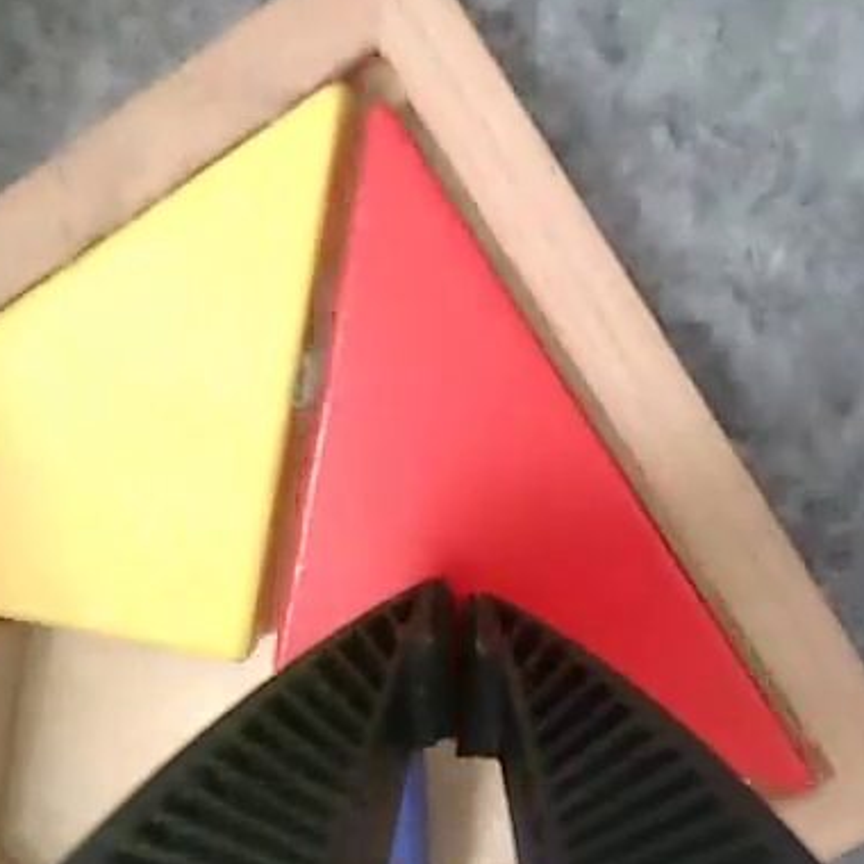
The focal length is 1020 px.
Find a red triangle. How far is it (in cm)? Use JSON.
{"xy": [471, 460], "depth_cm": 12.3}
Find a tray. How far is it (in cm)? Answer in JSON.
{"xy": [628, 321], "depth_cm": 12.1}
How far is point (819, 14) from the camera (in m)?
0.115
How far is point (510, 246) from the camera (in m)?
0.120
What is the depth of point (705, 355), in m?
0.123
